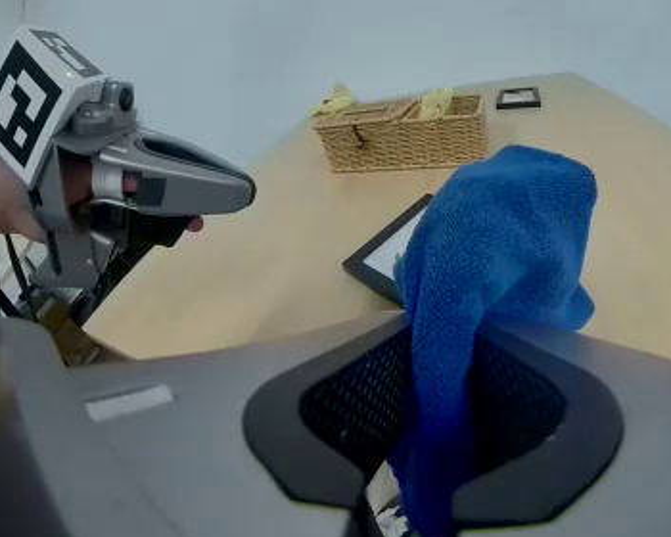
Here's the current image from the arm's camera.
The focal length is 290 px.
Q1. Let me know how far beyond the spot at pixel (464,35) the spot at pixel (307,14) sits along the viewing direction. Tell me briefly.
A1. Looks like 140 mm.

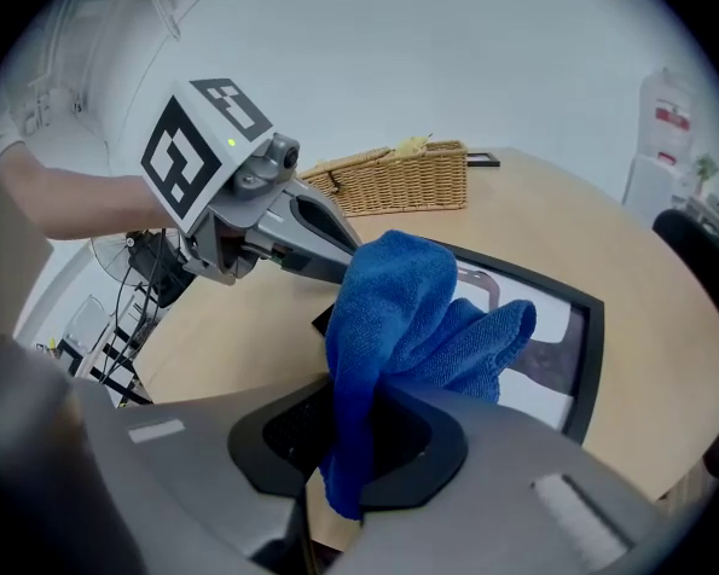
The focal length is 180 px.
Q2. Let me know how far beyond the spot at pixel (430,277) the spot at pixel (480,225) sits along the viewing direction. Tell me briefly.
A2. Looks like 109 mm.

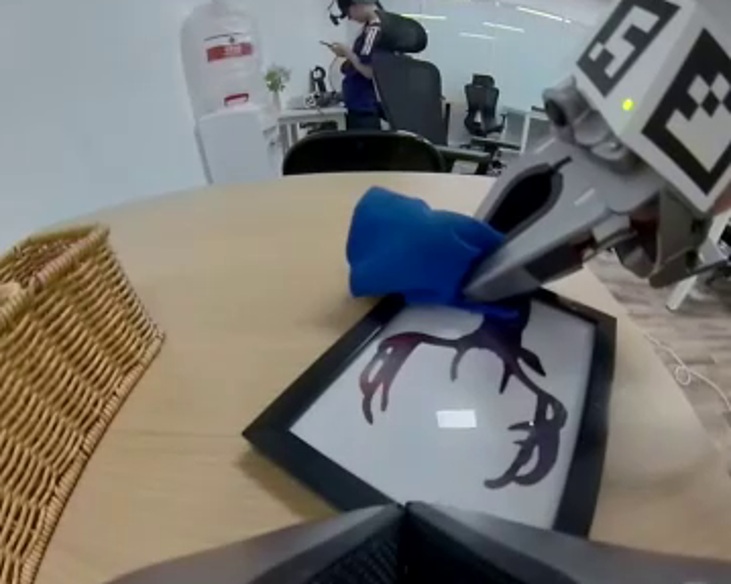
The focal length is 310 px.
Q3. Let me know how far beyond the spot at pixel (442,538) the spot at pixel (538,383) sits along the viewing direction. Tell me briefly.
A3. Looks like 79 mm.

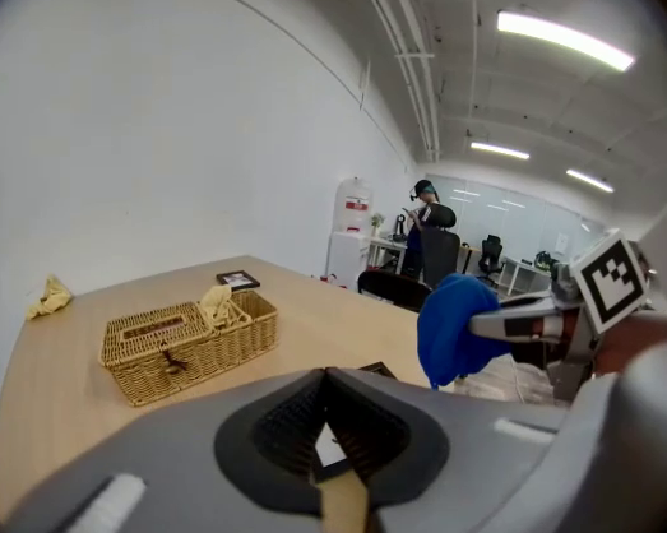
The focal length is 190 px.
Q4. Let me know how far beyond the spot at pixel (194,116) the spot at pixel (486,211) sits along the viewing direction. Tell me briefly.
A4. Looks like 3219 mm.

